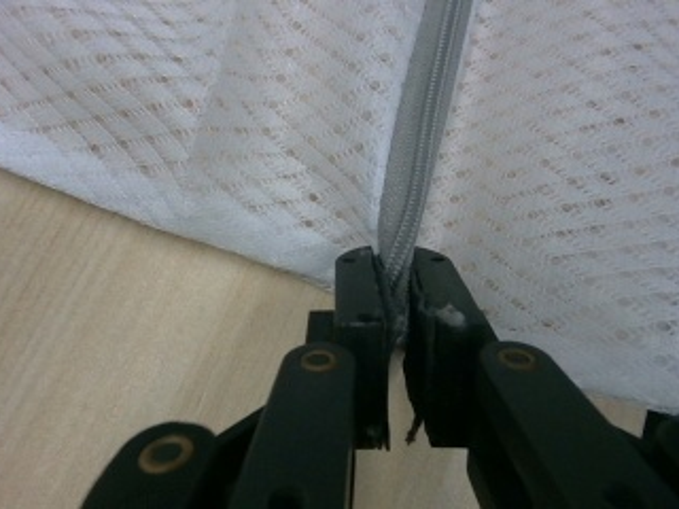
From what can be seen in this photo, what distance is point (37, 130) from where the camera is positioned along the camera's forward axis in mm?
123

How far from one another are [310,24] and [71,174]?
7.9 cm

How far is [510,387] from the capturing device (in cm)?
6.1

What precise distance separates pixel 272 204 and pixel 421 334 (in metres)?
0.060

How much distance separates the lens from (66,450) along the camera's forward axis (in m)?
0.109

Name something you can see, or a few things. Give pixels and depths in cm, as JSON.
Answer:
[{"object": "zipper", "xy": [416, 149], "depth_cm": 11.2}]

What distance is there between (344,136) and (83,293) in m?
0.077

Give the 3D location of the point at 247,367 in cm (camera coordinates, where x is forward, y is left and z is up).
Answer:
(11.7, 2.3, -2.9)

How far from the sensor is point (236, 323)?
0.119 m

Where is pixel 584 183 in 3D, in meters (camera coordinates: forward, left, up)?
(0.132, -0.072, 0.021)

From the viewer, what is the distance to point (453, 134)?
0.120 meters

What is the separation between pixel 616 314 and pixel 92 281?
0.455 ft

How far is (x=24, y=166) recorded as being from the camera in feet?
0.396

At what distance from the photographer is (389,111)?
0.378 feet

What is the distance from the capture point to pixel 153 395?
11.3 centimetres
